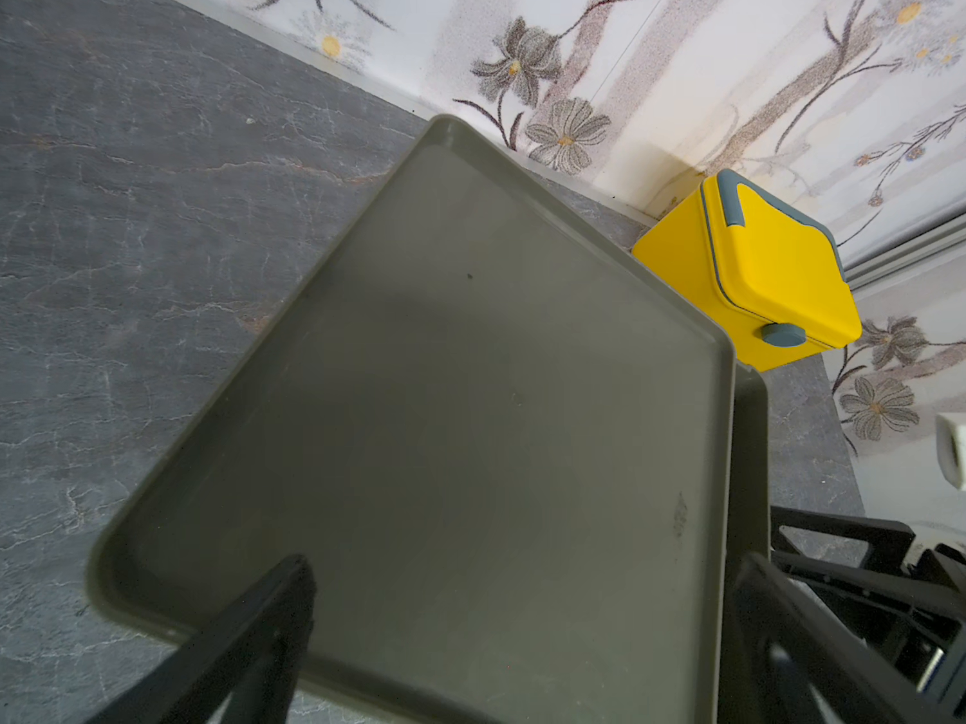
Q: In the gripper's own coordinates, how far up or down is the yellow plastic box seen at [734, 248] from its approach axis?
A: 3.5cm down
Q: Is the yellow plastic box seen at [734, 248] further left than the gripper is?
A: no
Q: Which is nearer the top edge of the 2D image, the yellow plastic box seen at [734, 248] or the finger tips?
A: the yellow plastic box seen at [734, 248]
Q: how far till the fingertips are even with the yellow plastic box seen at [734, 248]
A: roughly 35.7cm
